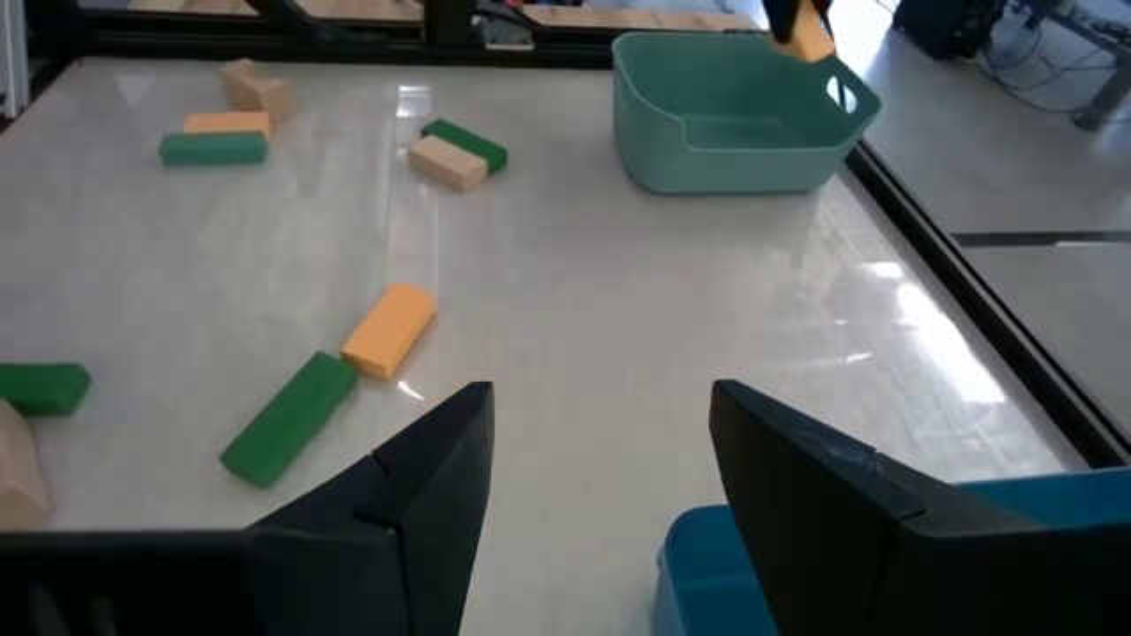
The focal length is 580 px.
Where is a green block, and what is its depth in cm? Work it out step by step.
Pixel: (265, 449)
Edge pixels: (239, 476), (345, 362)
Size in the image = √((345 − 239)² + (476 − 362)²) = 156 px
Real size ≈ 7.5 cm
Distance from the camera = focal length × real size / size in the image = 580 × 7.5 / 156 = 27.9 cm
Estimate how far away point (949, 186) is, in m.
2.10
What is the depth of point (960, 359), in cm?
37.4
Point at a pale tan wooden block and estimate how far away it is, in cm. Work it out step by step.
Pixel: (442, 159)
Edge pixels: (412, 146), (482, 179)
Size in the image = √((482 − 412)² + (179 − 146)²) = 77 px
Real size ≈ 6.5 cm
Distance from the camera = focal length × real size / size in the image = 580 × 6.5 / 77 = 49.0 cm
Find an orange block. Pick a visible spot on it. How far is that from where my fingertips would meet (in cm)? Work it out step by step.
Where the fingertips would meet: at (616, 410), depth ≈ 10.9 cm
Orange block: at (375, 350), depth ≈ 32.2 cm
Forward = object depth − fingertip depth = 32.2 − 10.9 = 21.3 cm
Right of the fingertips ≈ -11.4 cm
Down from the fingertips ≈ 0.3 cm
Distance = √(forward² + right² + down²) = √(21.3² + (-11.4)² + 0.3²) = 24.2 cm
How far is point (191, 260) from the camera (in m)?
0.38
